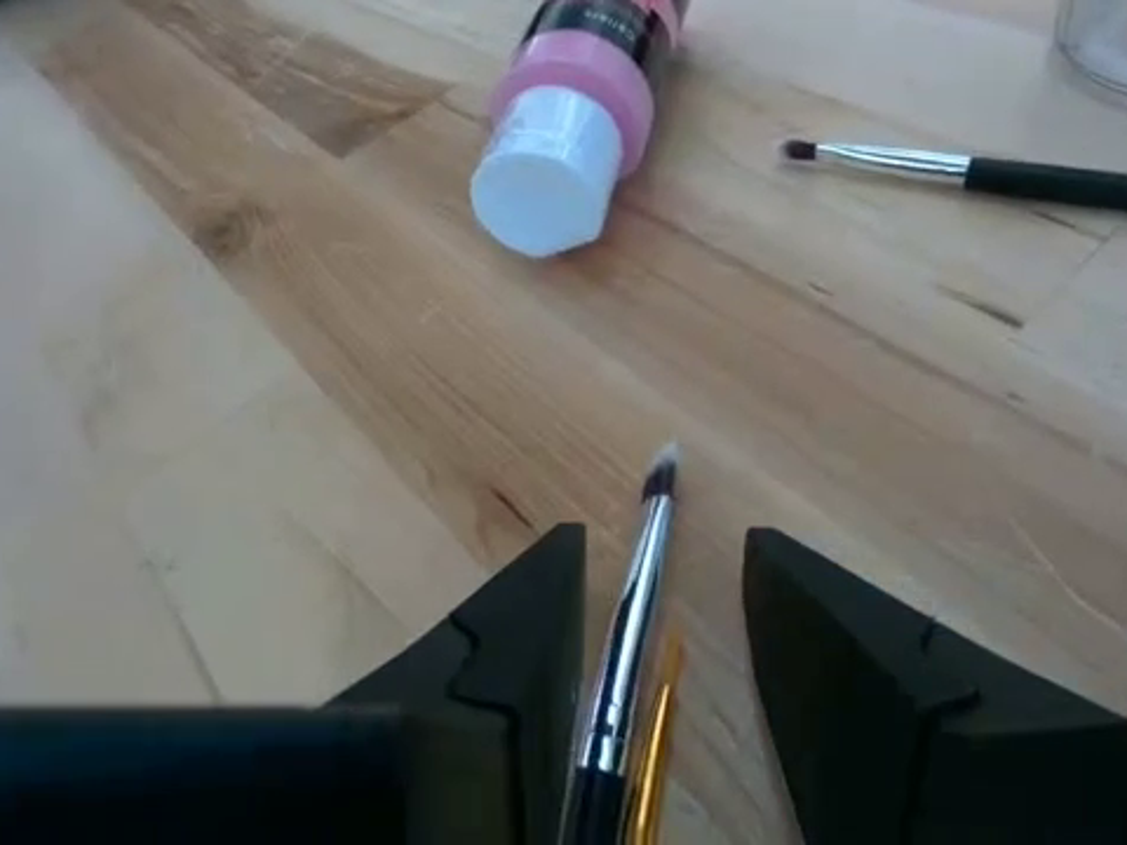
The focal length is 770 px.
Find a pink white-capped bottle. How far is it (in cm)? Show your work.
Position in the image: (576, 106)
Edge pixels: (494, 96), (650, 141)
Size in pixels = sqrt((650 - 494)^2 + (141 - 96)^2) = 162 px
Physical size: about 3.3 cm
Depth = focal length * physical size / size in pixels = 770 * 3.3 / 162 = 15.7 cm
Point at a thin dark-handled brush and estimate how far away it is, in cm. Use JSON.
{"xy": [651, 510], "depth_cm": 12.3}
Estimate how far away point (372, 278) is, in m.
0.17
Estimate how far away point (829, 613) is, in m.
0.08
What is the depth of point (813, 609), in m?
0.08
